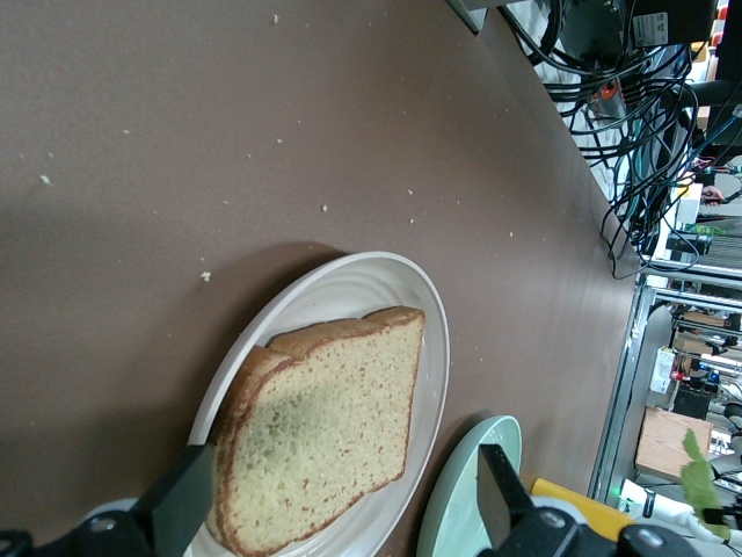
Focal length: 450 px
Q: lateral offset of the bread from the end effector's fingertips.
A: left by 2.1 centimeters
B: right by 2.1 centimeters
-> A
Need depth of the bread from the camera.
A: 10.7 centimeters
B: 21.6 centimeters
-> B
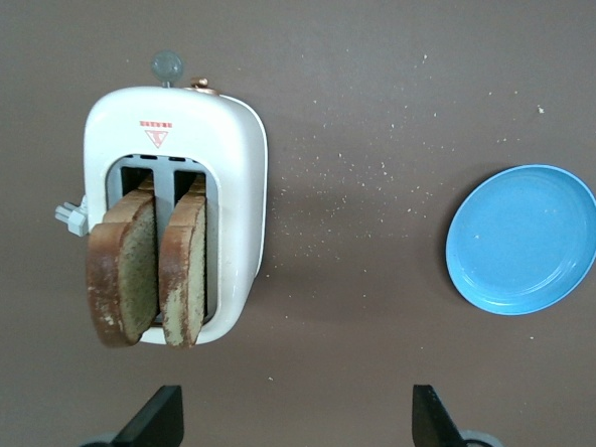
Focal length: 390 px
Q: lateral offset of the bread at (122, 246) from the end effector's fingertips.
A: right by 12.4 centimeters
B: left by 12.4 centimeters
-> B
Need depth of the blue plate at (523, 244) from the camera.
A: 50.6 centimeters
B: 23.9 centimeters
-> A
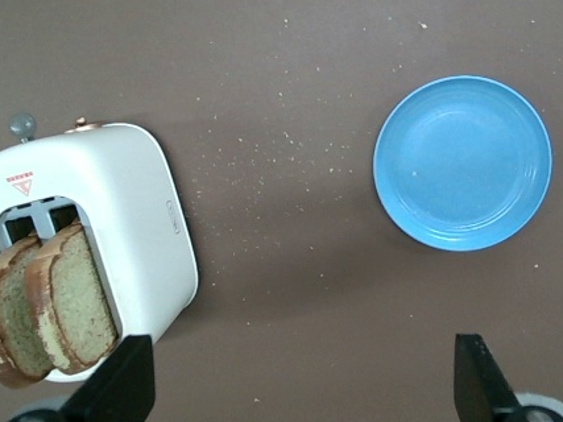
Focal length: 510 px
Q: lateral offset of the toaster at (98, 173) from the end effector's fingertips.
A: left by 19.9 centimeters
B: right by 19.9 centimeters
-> A
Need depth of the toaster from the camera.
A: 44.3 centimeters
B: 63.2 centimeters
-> A
